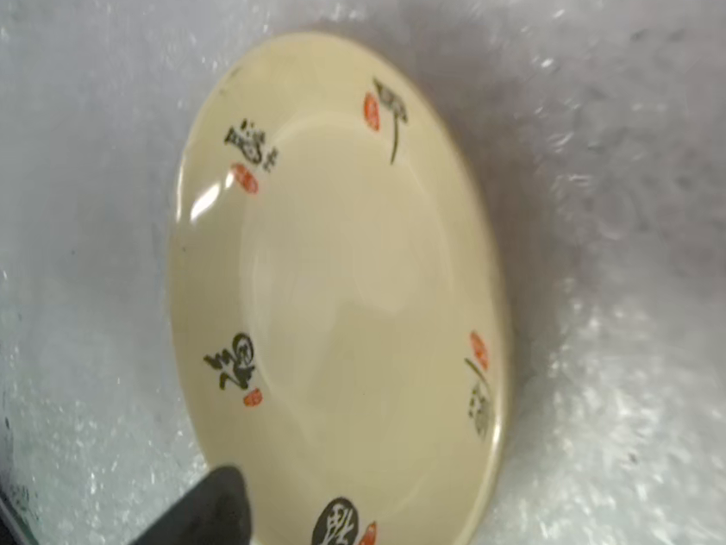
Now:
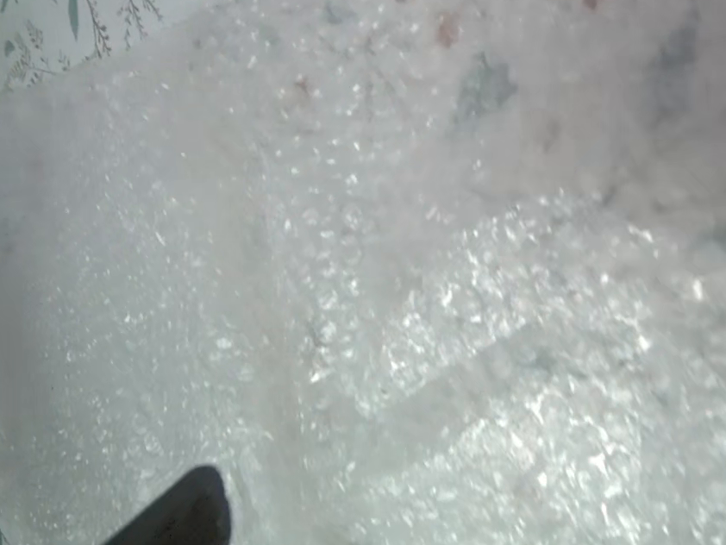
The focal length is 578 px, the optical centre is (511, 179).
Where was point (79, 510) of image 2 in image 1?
[79, 324]
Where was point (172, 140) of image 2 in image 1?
out of view
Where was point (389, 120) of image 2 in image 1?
out of view
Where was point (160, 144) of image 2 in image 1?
out of view
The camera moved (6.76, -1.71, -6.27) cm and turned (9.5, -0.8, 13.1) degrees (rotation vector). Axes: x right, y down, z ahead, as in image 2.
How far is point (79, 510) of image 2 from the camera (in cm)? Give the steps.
Same point in image 1: (79, 324)
Lens distortion: small, but non-square pixels can throw off triangulation
Depth ≈ 37.2 cm
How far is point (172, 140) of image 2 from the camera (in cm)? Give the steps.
Same point in image 1: out of view, so can't triangulate
Depth ≈ 29.5 cm
